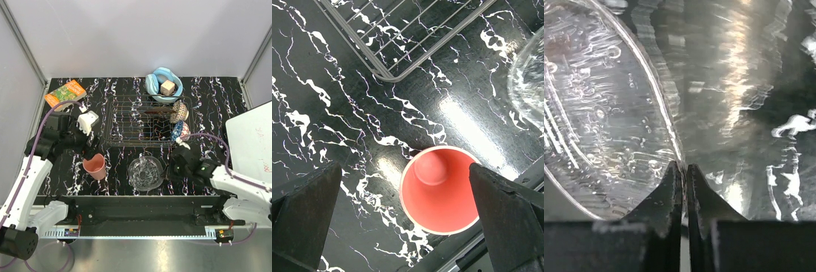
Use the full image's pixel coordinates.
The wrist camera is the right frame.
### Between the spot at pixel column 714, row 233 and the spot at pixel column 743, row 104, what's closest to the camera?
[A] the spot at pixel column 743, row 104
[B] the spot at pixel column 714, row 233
[B]

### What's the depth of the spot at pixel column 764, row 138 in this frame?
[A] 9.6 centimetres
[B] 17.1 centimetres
[B]

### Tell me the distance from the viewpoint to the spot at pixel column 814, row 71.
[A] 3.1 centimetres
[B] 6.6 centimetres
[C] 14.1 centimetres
[C]

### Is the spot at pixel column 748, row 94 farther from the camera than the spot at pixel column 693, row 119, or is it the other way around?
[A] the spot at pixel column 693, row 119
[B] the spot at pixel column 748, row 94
[A]

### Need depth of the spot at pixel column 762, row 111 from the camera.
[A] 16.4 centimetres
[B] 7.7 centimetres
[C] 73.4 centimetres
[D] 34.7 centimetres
[A]

